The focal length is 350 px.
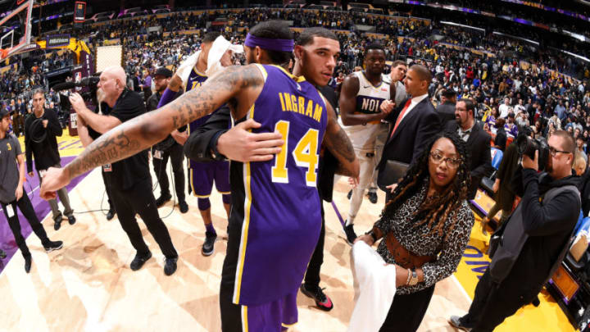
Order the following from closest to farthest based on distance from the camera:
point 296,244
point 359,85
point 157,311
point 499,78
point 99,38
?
point 296,244 → point 157,311 → point 359,85 → point 499,78 → point 99,38

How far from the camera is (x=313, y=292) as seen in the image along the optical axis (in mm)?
3080

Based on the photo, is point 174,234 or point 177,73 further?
point 174,234

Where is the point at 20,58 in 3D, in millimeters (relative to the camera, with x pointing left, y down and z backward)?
(18033, -7041, -23094)

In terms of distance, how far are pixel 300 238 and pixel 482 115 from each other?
1258 centimetres

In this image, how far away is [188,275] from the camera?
344 centimetres

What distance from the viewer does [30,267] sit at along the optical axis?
3.55 metres

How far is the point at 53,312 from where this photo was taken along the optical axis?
9.70 feet

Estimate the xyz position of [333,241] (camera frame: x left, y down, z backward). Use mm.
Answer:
(-449, 888, -4148)

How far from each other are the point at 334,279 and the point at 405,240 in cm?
164

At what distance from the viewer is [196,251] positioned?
12.7ft

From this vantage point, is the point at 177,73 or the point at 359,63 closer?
the point at 177,73

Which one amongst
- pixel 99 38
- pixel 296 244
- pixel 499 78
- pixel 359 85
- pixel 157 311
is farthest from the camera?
pixel 99 38

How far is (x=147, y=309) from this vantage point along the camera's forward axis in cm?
300

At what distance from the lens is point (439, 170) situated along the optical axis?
1.92m

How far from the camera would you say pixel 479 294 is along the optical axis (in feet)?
9.36

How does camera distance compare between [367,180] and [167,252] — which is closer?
[167,252]

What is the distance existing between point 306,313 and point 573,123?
11.3m

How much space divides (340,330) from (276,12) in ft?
115

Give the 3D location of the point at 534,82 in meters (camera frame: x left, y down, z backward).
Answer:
(-10.82, -3.77, -15.90)

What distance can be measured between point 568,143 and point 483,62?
2056cm

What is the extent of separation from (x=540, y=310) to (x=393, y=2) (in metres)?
37.2

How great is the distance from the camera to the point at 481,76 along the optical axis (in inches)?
695
